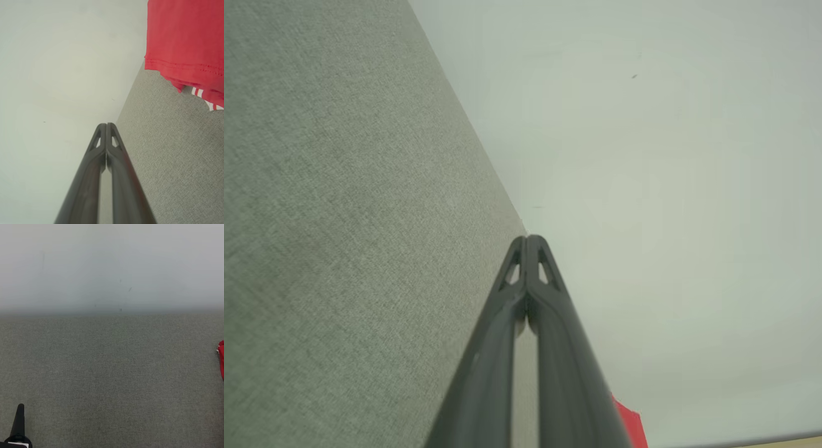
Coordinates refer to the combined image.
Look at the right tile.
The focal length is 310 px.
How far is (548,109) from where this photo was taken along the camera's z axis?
21.56 inches

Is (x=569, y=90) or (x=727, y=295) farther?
(x=727, y=295)

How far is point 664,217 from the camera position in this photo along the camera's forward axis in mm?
636

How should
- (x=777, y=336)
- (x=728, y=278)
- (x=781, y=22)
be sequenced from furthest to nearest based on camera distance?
(x=777, y=336) > (x=728, y=278) > (x=781, y=22)

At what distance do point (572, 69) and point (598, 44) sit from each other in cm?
5.5

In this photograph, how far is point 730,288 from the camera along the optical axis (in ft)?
2.342

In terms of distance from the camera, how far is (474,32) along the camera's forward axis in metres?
0.497

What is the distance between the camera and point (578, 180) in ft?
1.992

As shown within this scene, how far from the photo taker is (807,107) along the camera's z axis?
0.497 meters

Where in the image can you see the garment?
(630, 426)

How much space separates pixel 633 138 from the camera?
1.853 feet

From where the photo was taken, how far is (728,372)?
851 mm

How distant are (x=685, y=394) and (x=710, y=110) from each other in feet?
2.769

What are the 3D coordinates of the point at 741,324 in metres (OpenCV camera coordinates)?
(0.574, 0.266, 0.767)

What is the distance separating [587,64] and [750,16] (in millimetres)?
258

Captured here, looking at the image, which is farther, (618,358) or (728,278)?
(618,358)

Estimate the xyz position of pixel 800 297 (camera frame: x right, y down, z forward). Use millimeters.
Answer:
(686, 183, 712)

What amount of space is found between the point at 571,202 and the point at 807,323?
689 mm
